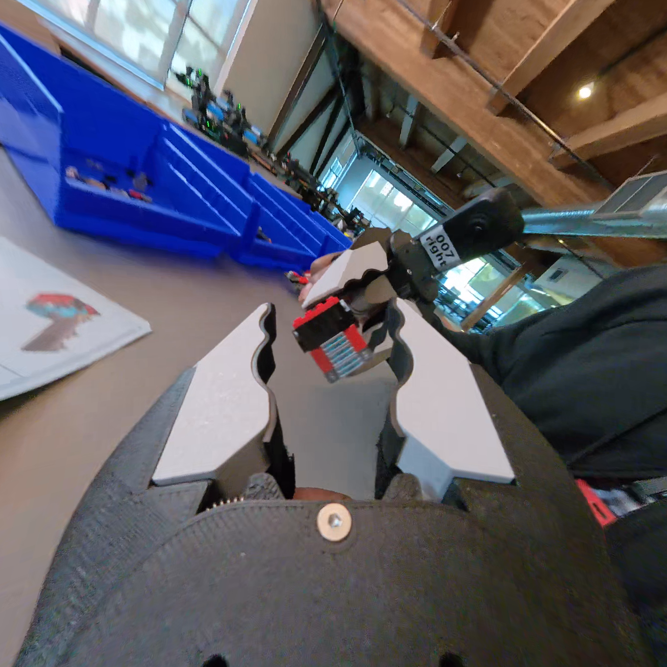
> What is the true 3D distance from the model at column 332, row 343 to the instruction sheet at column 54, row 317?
20.2 cm
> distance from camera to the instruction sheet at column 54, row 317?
20.0 cm
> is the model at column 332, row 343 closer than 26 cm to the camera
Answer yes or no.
yes
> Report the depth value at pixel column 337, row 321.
16.8 cm
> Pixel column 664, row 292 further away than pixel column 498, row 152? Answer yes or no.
no
